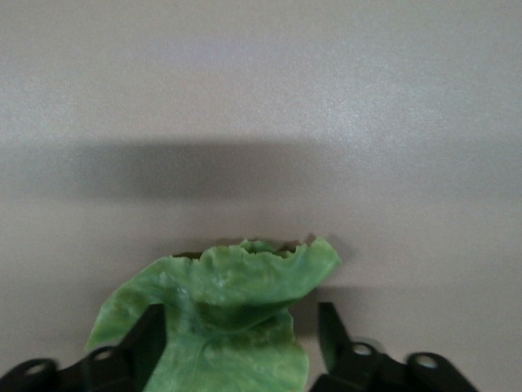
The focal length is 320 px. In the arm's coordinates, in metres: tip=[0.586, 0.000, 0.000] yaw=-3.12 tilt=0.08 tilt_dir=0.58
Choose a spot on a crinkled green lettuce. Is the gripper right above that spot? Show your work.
Crinkled green lettuce: pixel (227, 298)
Where the gripper would land: (242, 312)
Offset right in the image: about -0.005 m
Offset up in the image: about 0.017 m
Image right, in the arm's axes = (cos(yaw), sin(yaw)) = (cos(-3.12), sin(-3.12)) = (-1.000, -0.022)
Image up, in the arm's axes = (-sin(yaw), cos(yaw)) = (0.022, -1.000)
Move = offset right * image right + offset up * image up = -0.005 * (-1.000, -0.022) + 0.017 * (0.022, -1.000) = (0.005, -0.017) m
New position = tip + move = (0.586, 0.000) + (0.005, -0.017) = (0.591, -0.017) m
Length of the move = sqrt(0.005^2 + (-0.017)^2) = 0.018 m
Lined up (within 0.02 m)? 0.018 < 0.02, so yes
